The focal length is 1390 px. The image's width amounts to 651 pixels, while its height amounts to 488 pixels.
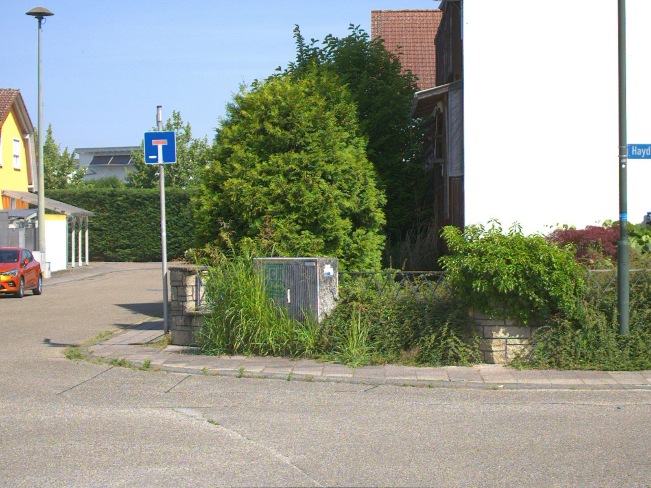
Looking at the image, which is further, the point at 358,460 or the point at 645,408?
the point at 645,408

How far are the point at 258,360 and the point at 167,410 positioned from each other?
4.05m

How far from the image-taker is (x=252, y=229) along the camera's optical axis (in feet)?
70.9

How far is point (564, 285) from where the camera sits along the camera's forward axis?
13914mm

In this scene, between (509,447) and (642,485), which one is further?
(509,447)

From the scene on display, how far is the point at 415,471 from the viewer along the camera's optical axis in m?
8.52

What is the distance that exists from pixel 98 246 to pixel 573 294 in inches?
2667

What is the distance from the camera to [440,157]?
23.7 meters

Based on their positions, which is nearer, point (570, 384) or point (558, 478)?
point (558, 478)

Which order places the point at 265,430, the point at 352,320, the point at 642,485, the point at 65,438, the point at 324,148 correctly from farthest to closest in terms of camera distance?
the point at 324,148, the point at 352,320, the point at 265,430, the point at 65,438, the point at 642,485

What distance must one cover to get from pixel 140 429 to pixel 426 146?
17959mm

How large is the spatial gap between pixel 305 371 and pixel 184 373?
4.60 feet

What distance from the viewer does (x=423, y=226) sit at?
86.4 feet

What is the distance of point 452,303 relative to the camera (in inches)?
583

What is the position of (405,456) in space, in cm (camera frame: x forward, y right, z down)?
(909, 52, 138)

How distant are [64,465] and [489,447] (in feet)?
9.41

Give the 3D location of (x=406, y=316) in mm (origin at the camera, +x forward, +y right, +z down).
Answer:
(15080, 878, 779)

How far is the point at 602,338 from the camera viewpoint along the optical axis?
13.8 metres

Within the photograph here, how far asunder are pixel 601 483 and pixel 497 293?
6152 millimetres

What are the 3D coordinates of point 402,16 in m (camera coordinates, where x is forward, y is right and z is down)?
(59.66, 3.29, -9.66)

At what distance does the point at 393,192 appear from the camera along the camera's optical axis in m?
22.5

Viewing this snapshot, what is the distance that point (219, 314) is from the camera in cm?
1702

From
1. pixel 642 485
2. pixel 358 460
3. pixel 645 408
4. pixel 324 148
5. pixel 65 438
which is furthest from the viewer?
pixel 324 148
